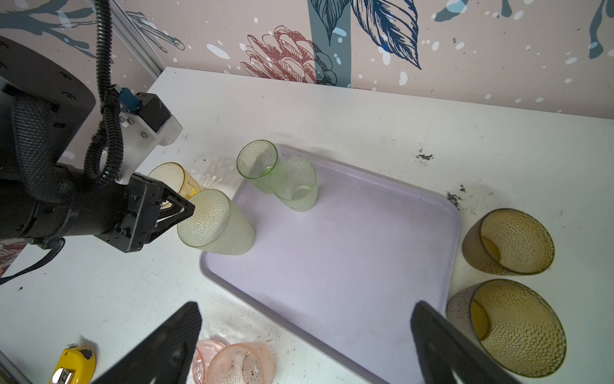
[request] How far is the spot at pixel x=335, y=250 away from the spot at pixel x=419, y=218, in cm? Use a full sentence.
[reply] The Euclidean distance from the spot at pixel x=335, y=250 to the spot at pixel x=419, y=218 measures 14.7 centimetres.
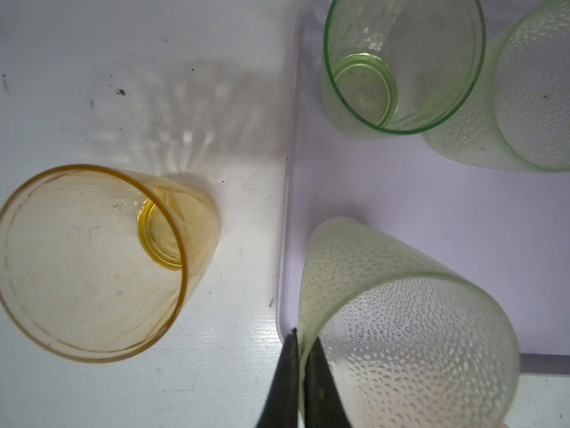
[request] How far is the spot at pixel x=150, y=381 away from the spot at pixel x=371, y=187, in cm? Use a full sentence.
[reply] The Euclidean distance from the spot at pixel x=150, y=381 to the spot at pixel x=371, y=187 measures 24.3 centimetres.
